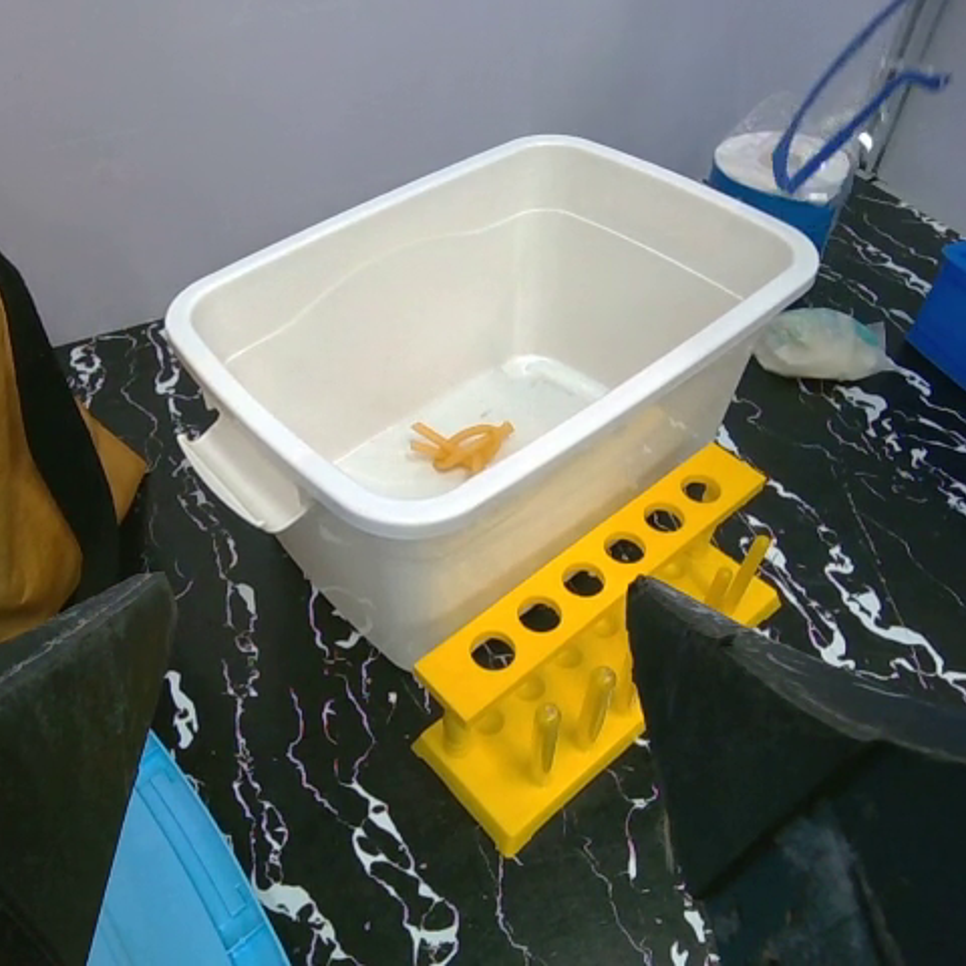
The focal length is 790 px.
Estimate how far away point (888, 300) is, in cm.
69.6
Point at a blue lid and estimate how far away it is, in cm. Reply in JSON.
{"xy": [182, 896], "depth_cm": 38.6}
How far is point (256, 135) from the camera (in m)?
0.647
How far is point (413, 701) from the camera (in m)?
0.461
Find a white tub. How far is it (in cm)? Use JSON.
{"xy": [556, 286], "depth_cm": 60.7}
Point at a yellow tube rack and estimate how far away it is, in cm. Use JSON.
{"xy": [512, 725], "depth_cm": 43.3}
